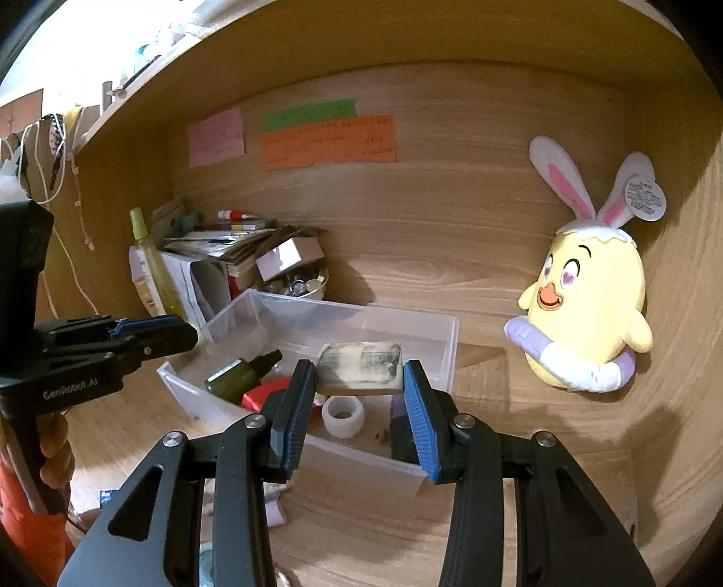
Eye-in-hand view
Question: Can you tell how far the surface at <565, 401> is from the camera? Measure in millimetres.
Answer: Around 229 millimetres.

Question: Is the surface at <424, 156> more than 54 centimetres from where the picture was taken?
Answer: No.

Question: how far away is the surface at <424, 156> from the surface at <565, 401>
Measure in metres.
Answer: Around 0.332 metres.

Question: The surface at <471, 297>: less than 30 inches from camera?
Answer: Yes.

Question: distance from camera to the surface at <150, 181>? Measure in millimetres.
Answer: Around 408 millimetres.

